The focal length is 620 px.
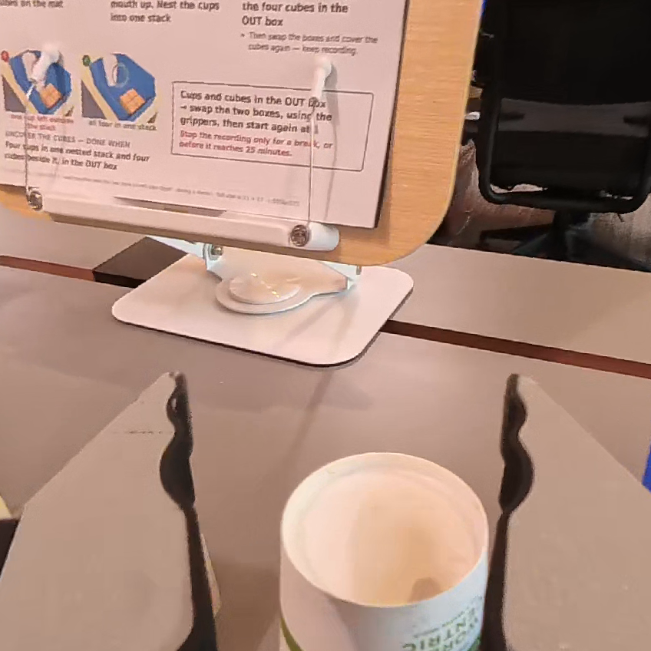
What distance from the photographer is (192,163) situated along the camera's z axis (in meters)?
0.405

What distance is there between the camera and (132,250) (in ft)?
2.151

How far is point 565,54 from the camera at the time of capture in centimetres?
172.7

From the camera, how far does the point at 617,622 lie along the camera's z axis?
0.068 meters

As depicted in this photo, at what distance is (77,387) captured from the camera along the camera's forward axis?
0.445 metres

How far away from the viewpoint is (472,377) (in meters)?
0.431

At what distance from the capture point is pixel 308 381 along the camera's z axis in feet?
1.431

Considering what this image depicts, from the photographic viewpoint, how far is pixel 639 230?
2634mm
